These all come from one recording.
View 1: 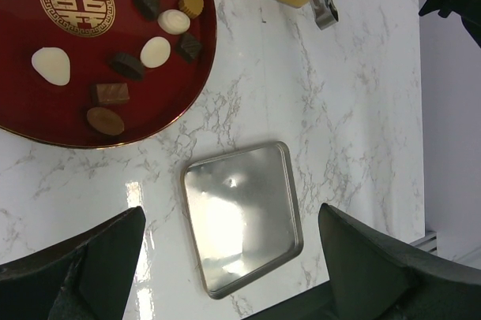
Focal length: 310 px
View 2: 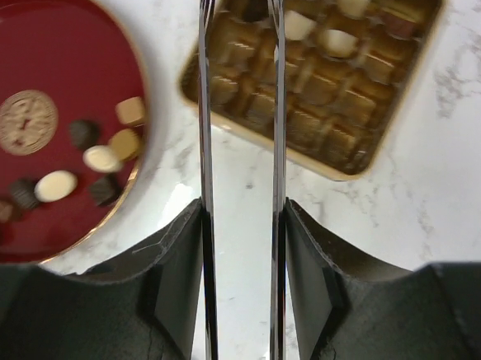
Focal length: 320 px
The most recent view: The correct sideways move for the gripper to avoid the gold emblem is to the right.
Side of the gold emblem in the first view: left.
